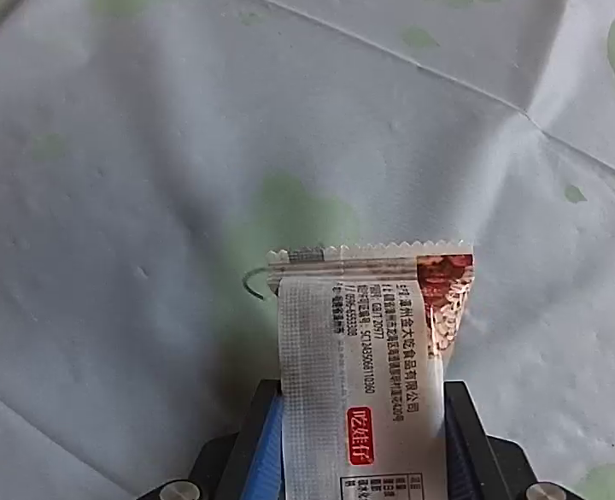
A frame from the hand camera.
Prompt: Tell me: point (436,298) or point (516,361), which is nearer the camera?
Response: Point (436,298), I think.

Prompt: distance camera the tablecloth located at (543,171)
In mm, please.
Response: Approximately 167 millimetres.

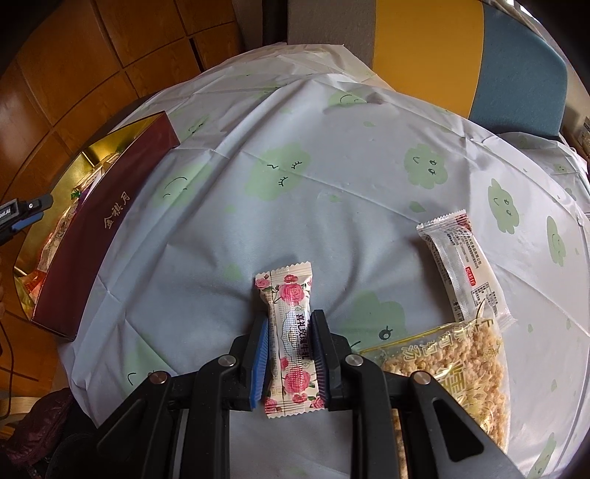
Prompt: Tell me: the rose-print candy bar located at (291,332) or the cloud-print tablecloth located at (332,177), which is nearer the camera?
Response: The rose-print candy bar, I think.

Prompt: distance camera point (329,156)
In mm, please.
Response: Approximately 180 millimetres.

